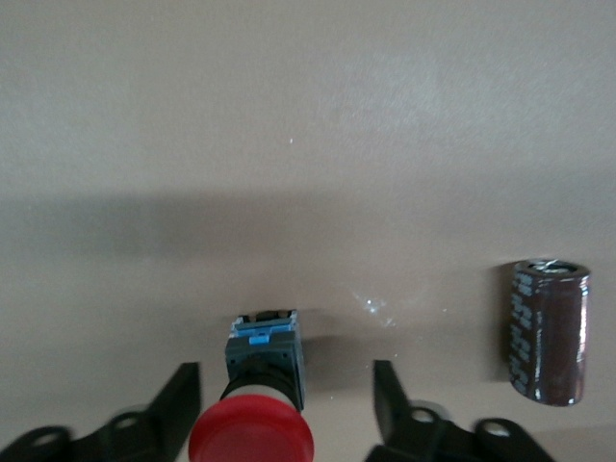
The real-world distance between the red button located at (253, 438) and the spot at pixel (295, 371) is approximately 1.7in.
The camera is separated from the red button located at (253, 438) by 4.2in.
The spot at pixel (457, 311) lies at roughly 7.2in from the camera.
The spot at pixel (295, 371) is at a depth of 5.8in.
The range from the camera to the spot at pixel (405, 326) is 7.2in.
The depth of the spot at pixel (549, 449) is 7.8in.
The spot at pixel (332, 348) is at a depth of 7.3in.
The distance between the lens and the spot at pixel (344, 38) is 6.3in.
